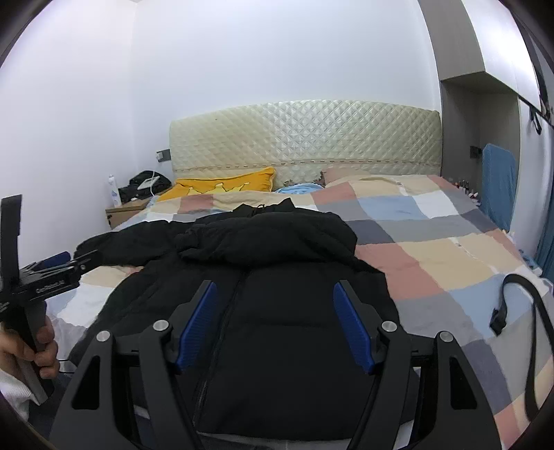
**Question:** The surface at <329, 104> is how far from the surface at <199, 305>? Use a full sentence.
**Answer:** From the surface at <199, 305> to the surface at <329, 104> it is 1206 mm.

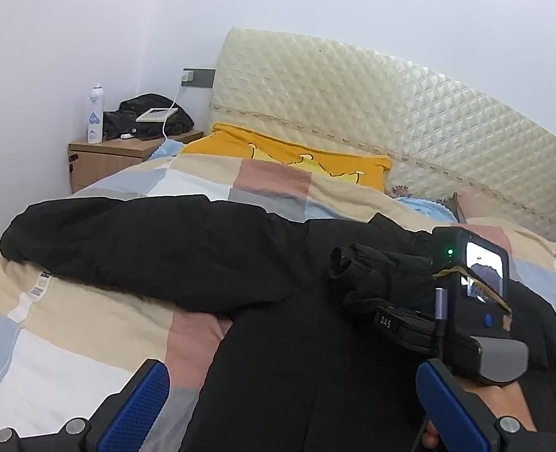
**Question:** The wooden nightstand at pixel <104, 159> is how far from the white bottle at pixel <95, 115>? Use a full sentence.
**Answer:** From the white bottle at pixel <95, 115> to the wooden nightstand at pixel <104, 159> it is 173 mm.

